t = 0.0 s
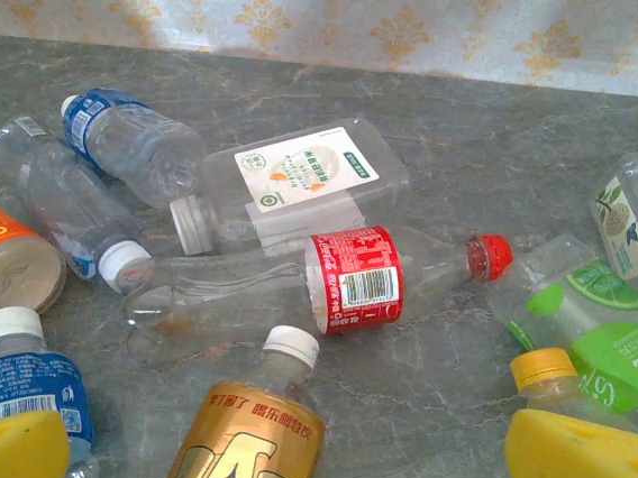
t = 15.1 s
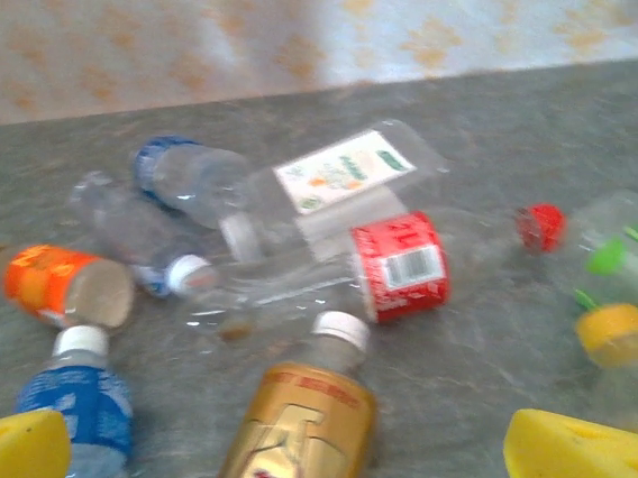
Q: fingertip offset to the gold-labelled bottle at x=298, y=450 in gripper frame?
Go 1 centimeter to the right, 8 centimeters down and 7 centimeters forward.
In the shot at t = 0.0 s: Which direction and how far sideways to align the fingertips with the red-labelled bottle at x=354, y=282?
For the red-labelled bottle at x=354, y=282: 4 centimeters to the right.
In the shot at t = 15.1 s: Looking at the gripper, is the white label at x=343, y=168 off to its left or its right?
Right, judging by the image.
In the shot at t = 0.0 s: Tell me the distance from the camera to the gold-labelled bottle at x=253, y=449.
The gold-labelled bottle at x=253, y=449 sits about 19 centimeters away.
